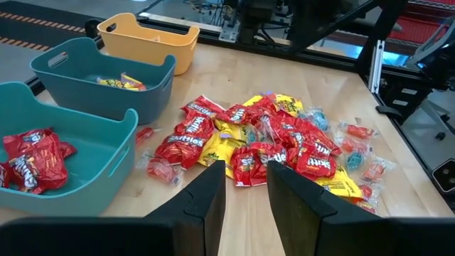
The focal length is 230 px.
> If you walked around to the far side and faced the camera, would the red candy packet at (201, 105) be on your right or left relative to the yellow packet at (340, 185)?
right
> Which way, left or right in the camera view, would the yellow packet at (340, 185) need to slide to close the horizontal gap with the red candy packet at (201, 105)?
left
